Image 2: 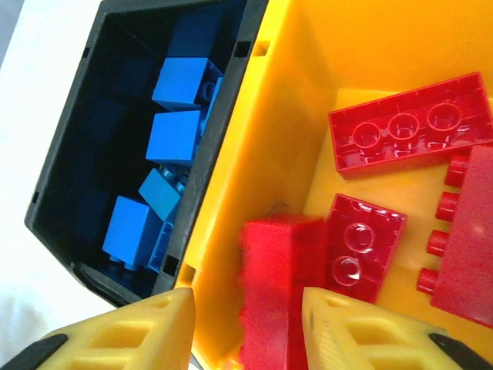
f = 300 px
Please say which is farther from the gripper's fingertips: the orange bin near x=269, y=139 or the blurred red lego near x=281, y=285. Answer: orange bin
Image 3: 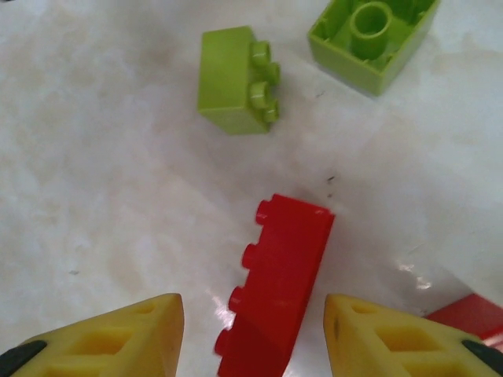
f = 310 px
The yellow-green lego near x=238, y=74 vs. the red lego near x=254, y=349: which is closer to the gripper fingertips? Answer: red lego
